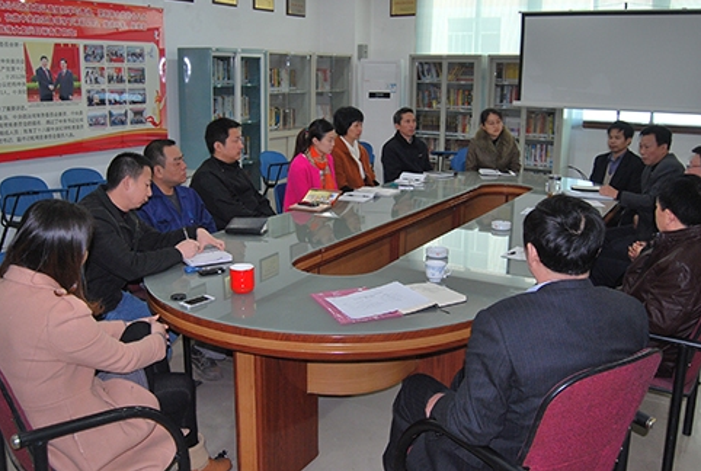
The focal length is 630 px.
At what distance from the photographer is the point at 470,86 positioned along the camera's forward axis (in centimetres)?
830

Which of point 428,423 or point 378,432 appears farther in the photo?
point 378,432

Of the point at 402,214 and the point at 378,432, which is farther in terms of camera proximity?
the point at 402,214

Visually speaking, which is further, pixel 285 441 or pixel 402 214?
pixel 402 214

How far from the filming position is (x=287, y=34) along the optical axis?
8015mm

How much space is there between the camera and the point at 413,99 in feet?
28.0

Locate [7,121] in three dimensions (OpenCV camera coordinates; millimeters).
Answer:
(-2680, -893, 4883)

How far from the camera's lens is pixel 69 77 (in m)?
5.28

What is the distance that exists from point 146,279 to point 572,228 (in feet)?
5.51

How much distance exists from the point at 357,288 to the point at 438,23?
676 cm

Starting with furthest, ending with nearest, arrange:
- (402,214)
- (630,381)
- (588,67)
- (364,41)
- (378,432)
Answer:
(364,41), (588,67), (402,214), (378,432), (630,381)

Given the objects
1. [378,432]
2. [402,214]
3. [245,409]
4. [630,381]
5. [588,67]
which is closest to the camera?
[630,381]

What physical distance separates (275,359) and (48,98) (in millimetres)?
3913

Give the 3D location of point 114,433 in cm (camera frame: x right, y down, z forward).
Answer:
(-67, 56, 181)

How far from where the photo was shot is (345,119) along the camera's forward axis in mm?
5159

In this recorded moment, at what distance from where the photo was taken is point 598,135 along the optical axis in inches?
304

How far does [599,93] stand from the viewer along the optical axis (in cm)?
736

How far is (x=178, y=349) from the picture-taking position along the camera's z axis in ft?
12.6

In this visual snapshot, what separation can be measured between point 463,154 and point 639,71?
2299 mm

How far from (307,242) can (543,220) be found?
1587mm

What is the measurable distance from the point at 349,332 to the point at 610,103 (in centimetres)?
632

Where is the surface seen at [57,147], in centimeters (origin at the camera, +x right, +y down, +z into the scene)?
(-248, -74, 529)

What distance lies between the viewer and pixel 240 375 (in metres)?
2.31
